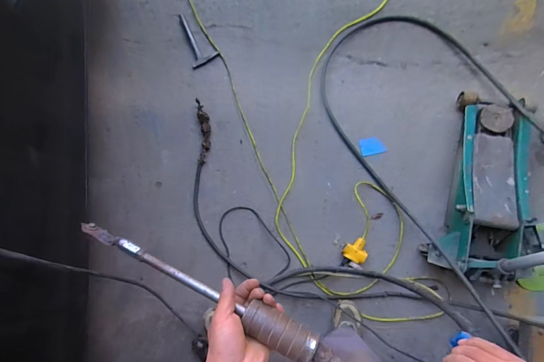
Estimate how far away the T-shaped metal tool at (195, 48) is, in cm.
132.2
